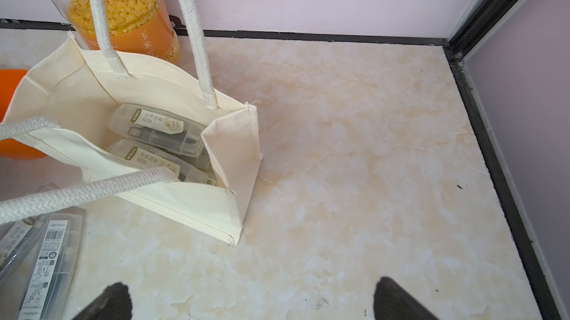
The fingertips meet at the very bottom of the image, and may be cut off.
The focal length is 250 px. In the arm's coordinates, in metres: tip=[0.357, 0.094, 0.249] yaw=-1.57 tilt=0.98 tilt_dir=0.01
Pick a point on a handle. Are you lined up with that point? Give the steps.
Handle: pixel (96, 2)
Where the gripper would land, going straight down: (255, 303)
Error right in the image ≈ -0.140 m
Error up in the image ≈ 0.211 m
Image right, in the arm's axes = (cos(yaw), sin(yaw)) = (cos(-1.57), sin(-1.57)) = (0.001, -1.000)
Image up, in the arm's axes = (-sin(yaw), cos(yaw)) = (1.000, 0.001)
Move = error right × image right + error up × image up = -0.140 × (0.001, -1.000) + 0.211 × (1.000, 0.001) = (0.211, 0.140) m
New position = tip + move = (0.357, 0.094) + (0.211, 0.140) = (0.568, 0.234) m
Length of the move = √(0.211² + 0.140²) = 0.253 m
Lined up (within 0.02 m)? 0.253 ≥ 0.02, so no
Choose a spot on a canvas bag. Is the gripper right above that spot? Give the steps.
Canvas bag: pixel (71, 91)
Where the gripper would land, going straight down: (255, 303)
Error right in the image ≈ -0.215 m
Error up in the image ≈ 0.198 m
Image right, in the arm's axes = (cos(yaw), sin(yaw)) = (cos(-1.57), sin(-1.57)) = (0.001, -1.000)
Image up, in the arm's axes = (-sin(yaw), cos(yaw)) = (1.000, 0.001)
Move = error right × image right + error up × image up = -0.215 × (0.001, -1.000) + 0.198 × (1.000, 0.001) = (0.198, 0.215) m
New position = tip + move = (0.357, 0.094) + (0.198, 0.215) = (0.555, 0.309) m
Length of the move = √(0.198² + 0.215²) = 0.292 m
Lined up (within 0.02 m)? 0.292 ≥ 0.02, so no
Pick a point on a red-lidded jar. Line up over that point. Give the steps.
Red-lidded jar: pixel (139, 23)
Where the gripper would land, going straight down: (255, 303)
Error right in the image ≈ -0.158 m
Error up in the image ≈ 0.304 m
Image right, in the arm's axes = (cos(yaw), sin(yaw)) = (cos(-1.57), sin(-1.57)) = (0.001, -1.000)
Image up, in the arm's axes = (-sin(yaw), cos(yaw)) = (1.000, 0.001)
Move = error right × image right + error up × image up = -0.158 × (0.001, -1.000) + 0.304 × (1.000, 0.001) = (0.304, 0.158) m
New position = tip + move = (0.357, 0.094) + (0.304, 0.158) = (0.661, 0.252) m
Length of the move = √(0.304² + 0.158²) = 0.343 m
Already lined up (within 0.02 m)? 0.343 ≥ 0.02, so no
